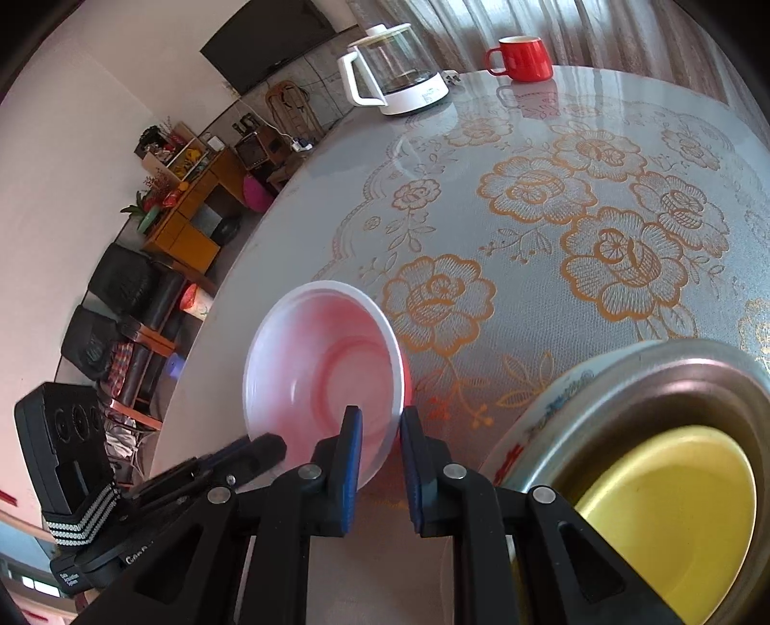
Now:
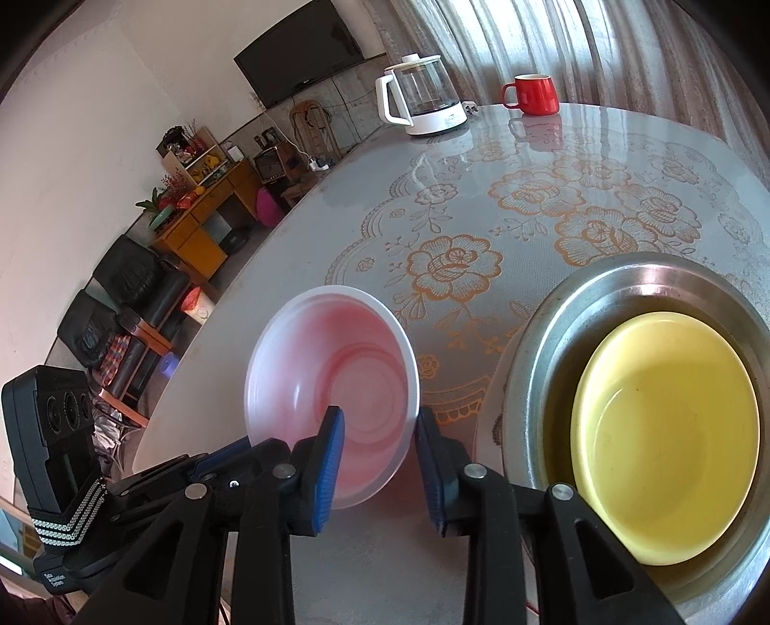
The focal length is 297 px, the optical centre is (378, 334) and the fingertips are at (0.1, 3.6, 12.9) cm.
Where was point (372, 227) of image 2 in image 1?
[343, 245]
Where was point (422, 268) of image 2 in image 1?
[399, 305]
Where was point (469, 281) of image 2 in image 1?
[455, 326]
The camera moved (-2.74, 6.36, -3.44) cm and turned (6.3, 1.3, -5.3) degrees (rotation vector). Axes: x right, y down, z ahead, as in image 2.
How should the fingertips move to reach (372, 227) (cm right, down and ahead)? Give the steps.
Match in image 1: (343, 245)
Lens distortion: small
Corrected for the turn = (343, 245) rotated by (-6.3, -1.3, 5.3) degrees = (344, 276)
Disparity in y = 276 - 227 = 49 px
Pixels from centre = 276 - 334 = -58 px
Depth = (focal length · move down - pixels from centre · move ahead) / disparity = (297 · 6.36 - (-58) · (-3.44)) / 49 = (1888.92 - 199.52) / 49 = 1689.4 / 49 = 34.5 cm
Right of the camera ≈ -0.8 cm
Down from the camera ≈ -13.1 cm
Offset = (right, down, depth) - fingertips = (-0.8, -13.1, 34.5) - (0.1, 3.6, 12.9) = (-0.9, -16.7, 21.6) cm
Between the fingers? no
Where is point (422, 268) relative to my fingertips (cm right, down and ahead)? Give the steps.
Match in image 1: (399, 305)
Lens distortion: small
Corrected for the turn = (399, 305) rotated by (-6.3, -1.3, 5.3) degrees = (393, 339)
Disparity in y = 339 - 268 = 71 px
Pixels from centre = 339 - 334 = 5 px
Depth = (focal length · move down - pixels from centre · move ahead) / disparity = (297 · 6.36 - 5 · (-3.44)) / 71 = (1888.92 - (-17.2)) / 71 = 1906.12 / 71 = 26.8 cm
Right of the camera ≈ 4.1 cm
Down from the camera ≈ -6.2 cm
Offset = (right, down, depth) - fingertips = (4.1, -6.2, 26.8) - (0.1, 3.6, 12.9) = (4.0, -9.8, 13.9) cm
Between the fingers? no
